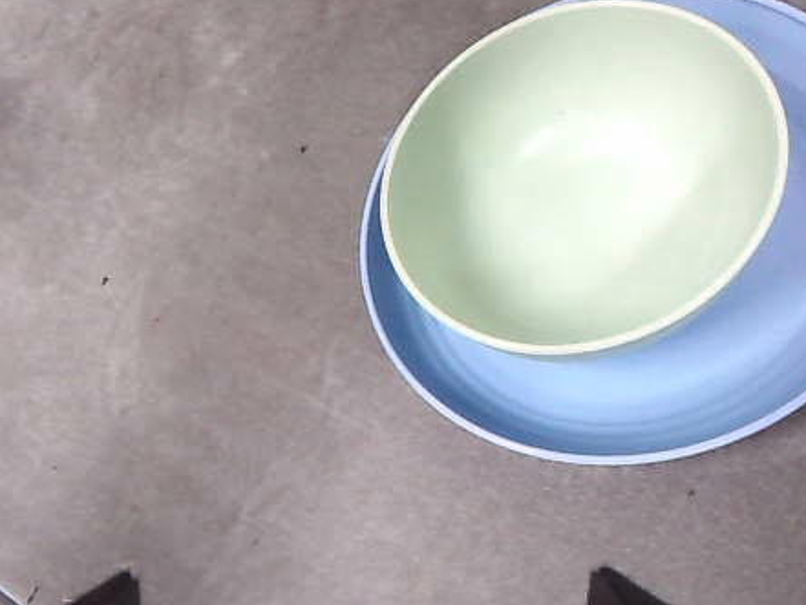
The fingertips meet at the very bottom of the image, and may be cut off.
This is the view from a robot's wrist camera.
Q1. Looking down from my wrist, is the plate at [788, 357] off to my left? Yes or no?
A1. no

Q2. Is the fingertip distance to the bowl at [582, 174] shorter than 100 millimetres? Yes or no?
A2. no

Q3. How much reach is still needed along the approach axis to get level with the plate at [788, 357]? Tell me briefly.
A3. The plate at [788, 357] is 173 millimetres ahead.

